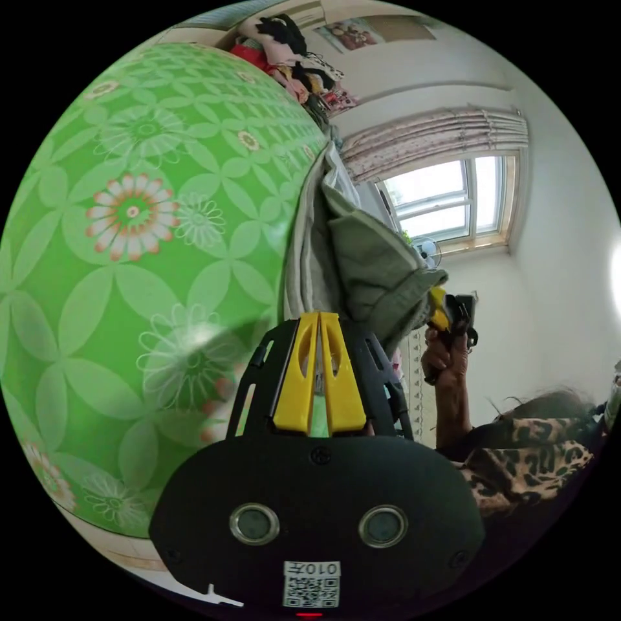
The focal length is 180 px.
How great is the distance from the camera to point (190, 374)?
5.32 inches

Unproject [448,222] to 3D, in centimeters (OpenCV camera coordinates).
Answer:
(274.8, -190.3, 275.7)

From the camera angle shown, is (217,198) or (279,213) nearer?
(217,198)

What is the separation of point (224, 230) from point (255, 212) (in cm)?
7.0

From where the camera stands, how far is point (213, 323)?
16.2 centimetres

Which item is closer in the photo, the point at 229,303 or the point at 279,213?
the point at 229,303

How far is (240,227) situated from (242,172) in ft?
0.351

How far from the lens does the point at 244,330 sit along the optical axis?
7.55 inches

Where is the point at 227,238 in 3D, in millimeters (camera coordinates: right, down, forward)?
(-99, -92, 187)

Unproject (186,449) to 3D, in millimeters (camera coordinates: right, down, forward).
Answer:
(-112, 118, 112)

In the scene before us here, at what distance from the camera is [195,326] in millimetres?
147

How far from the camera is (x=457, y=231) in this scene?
9.435 feet

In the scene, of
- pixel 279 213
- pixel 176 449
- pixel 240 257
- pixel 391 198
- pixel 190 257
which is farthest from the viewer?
pixel 391 198

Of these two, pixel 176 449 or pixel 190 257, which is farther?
pixel 190 257

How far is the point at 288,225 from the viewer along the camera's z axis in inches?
11.39

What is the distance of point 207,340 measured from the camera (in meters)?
0.155

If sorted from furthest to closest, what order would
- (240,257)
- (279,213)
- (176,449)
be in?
(279,213) → (240,257) → (176,449)

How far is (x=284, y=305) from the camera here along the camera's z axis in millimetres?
251

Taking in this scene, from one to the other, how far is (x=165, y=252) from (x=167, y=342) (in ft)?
0.267

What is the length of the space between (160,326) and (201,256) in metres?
0.080

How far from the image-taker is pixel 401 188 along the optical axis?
2389 millimetres

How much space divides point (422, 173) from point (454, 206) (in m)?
0.977

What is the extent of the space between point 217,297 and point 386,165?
8.425 feet
